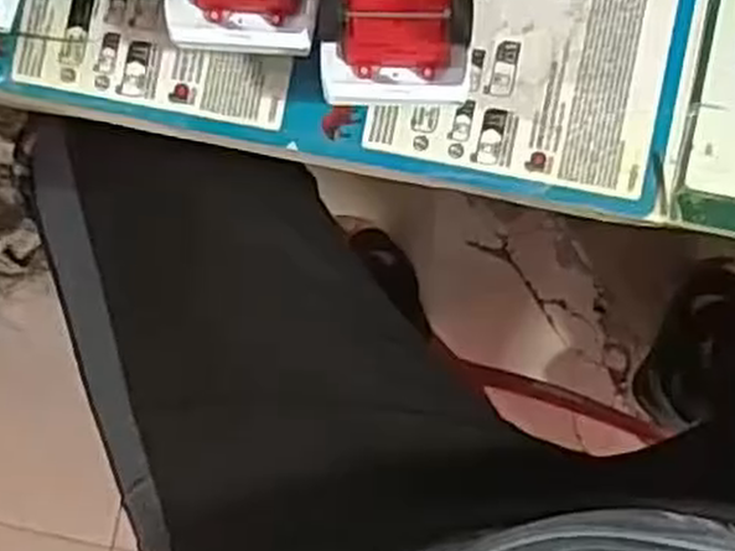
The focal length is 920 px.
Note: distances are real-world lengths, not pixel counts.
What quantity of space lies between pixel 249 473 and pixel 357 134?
19.7 centimetres

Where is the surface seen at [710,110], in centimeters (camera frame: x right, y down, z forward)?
(13.1, -6.3, 34.8)

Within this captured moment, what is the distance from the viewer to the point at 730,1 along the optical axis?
0.346 metres

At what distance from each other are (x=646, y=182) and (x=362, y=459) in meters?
0.224

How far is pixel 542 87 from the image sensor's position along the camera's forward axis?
0.352m

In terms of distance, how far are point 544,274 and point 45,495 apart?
0.643m

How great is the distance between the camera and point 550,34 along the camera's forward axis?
1.149 feet

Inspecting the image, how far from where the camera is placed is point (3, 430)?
1.097 m

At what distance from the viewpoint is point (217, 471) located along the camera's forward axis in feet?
1.525

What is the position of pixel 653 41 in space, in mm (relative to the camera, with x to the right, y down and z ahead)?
(110, -90, 348)

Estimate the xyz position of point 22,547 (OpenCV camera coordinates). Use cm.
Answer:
(-40.2, 31.7, 110.4)

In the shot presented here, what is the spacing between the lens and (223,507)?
463 millimetres

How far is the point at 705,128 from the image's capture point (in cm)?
34.8

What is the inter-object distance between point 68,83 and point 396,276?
25.17 inches

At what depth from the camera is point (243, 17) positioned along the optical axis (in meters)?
0.335

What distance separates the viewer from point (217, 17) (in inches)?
13.44

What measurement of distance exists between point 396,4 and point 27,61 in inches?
5.88

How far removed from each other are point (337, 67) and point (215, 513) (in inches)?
9.45
